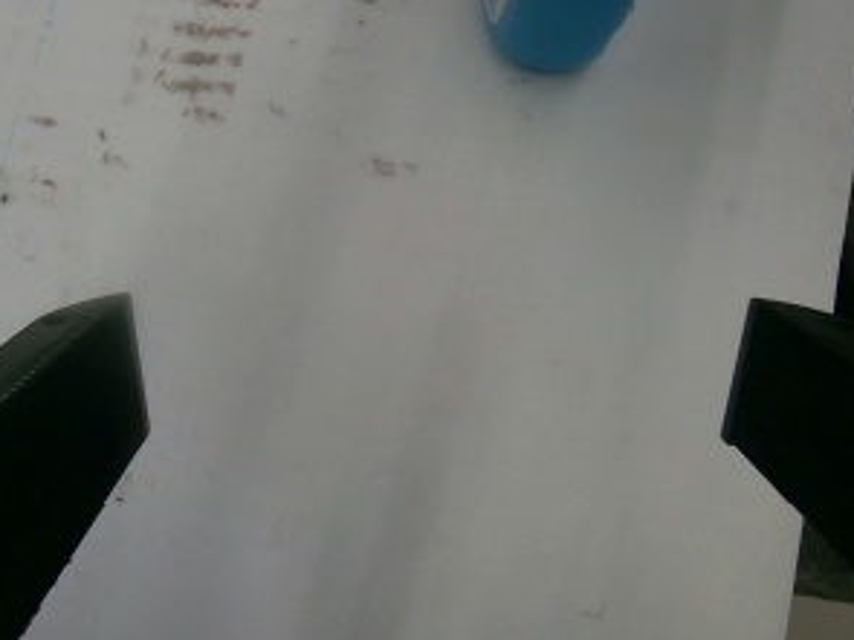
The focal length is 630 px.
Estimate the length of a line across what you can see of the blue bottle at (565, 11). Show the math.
Actual span ≈ 4.9 cm
Endpoints: (484, 11), (629, 11)
Apparent span = 629 - 484 = 145 px
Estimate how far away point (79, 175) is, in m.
0.227
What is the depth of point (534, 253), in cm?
22.0
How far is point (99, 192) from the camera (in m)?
0.226
